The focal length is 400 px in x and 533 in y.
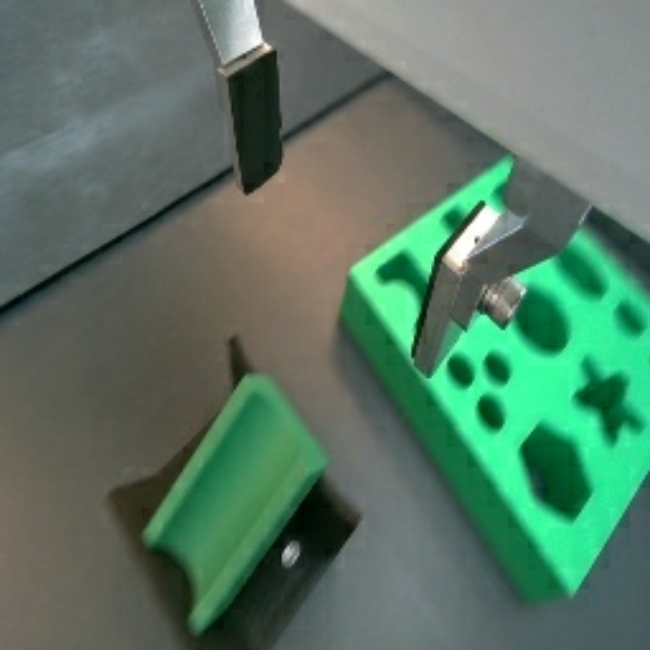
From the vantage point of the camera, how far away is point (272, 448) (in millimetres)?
238

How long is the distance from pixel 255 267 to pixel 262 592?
8.43 inches

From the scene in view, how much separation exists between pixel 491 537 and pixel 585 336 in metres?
0.155

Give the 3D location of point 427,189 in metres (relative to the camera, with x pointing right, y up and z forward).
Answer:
(0.129, 0.120, 0.464)

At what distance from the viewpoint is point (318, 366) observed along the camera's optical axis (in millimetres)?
349

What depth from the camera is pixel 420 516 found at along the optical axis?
0.306m

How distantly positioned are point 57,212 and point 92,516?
19.8cm

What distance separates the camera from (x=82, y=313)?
339 millimetres

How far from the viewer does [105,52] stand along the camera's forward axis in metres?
0.355

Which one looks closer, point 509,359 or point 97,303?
point 509,359

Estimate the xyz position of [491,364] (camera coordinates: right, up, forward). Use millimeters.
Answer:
(143, -24, 325)

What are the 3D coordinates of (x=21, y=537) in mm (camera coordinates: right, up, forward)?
(-200, -108, 265)

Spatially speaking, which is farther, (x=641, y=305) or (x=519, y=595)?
(x=641, y=305)

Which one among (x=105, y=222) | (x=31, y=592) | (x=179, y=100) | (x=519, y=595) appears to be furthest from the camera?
(x=179, y=100)

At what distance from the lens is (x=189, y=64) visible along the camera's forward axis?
397 millimetres

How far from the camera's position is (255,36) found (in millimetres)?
138

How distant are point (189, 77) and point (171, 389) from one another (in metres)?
0.239

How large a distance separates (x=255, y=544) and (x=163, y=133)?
0.309 m

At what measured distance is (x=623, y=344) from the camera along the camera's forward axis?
13.36 inches

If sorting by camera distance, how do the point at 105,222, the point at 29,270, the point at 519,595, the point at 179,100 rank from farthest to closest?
1. the point at 179,100
2. the point at 105,222
3. the point at 29,270
4. the point at 519,595

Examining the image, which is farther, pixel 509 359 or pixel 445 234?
pixel 445 234

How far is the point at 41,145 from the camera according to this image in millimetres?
332

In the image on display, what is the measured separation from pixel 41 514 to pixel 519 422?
345 millimetres
